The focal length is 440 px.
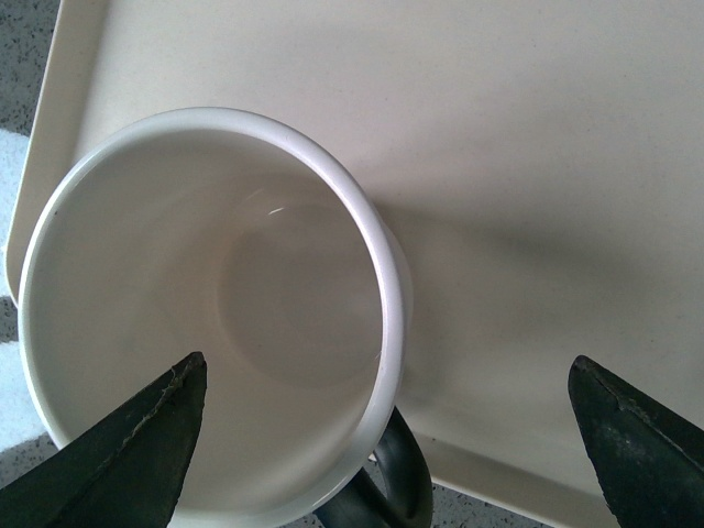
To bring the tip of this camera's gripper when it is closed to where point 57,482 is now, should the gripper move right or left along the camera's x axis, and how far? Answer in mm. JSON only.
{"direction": "left", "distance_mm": 50}

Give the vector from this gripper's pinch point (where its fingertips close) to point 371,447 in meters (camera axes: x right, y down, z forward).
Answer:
(-0.004, 0.014, -0.012)

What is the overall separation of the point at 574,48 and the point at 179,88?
0.541 ft

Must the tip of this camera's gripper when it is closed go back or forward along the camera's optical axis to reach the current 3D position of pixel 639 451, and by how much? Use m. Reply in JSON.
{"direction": "back", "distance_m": 0.022}

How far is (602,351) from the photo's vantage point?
0.160 metres

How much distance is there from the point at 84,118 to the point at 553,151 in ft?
0.688

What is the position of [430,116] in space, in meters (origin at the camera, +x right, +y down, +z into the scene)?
(0.031, -0.061, 0.174)

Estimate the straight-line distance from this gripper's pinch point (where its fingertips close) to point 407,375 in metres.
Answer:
0.076

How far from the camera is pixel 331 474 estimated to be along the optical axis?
0.299 ft

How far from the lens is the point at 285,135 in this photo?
3.66 inches

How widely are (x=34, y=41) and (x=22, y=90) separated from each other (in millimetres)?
25

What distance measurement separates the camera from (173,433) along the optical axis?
8.3 cm

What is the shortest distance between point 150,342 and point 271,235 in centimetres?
6.6

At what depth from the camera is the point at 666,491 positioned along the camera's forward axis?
2.87 inches

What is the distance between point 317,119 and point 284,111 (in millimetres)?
15

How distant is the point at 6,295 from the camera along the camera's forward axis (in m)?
0.216

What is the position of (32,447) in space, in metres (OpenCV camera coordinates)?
(-0.156, 0.087, 0.212)

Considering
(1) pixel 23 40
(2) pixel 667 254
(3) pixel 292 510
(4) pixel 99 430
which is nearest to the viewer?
(4) pixel 99 430

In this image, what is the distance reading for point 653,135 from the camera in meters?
0.157

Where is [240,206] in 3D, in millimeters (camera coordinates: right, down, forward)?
(-44, -25, 171)

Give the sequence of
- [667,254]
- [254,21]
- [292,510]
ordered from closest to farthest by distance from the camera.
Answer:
[292,510] < [667,254] < [254,21]

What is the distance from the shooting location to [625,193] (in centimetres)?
15.9

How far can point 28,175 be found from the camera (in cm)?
20.0

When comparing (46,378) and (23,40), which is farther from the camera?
(23,40)

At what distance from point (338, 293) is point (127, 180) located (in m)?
0.091

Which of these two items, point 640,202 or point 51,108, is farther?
point 51,108
